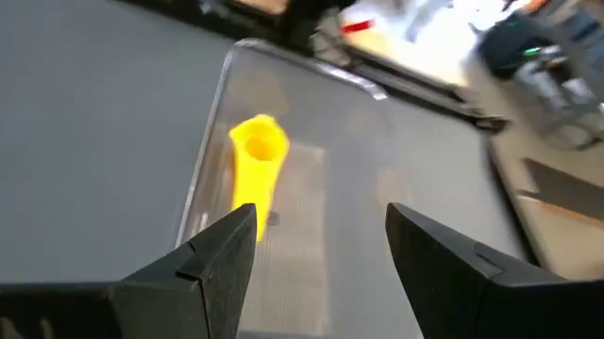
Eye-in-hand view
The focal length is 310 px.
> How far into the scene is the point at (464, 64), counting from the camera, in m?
Looks like 2.687 meters.
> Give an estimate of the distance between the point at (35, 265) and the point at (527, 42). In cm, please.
roughly 344.7 centimeters
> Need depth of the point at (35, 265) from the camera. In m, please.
The point at (35, 265) sits about 0.195 meters away.
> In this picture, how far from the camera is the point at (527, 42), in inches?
Roughly 103.4 inches.
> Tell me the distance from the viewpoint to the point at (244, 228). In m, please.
It's about 0.088 meters away.
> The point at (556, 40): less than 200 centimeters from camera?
no
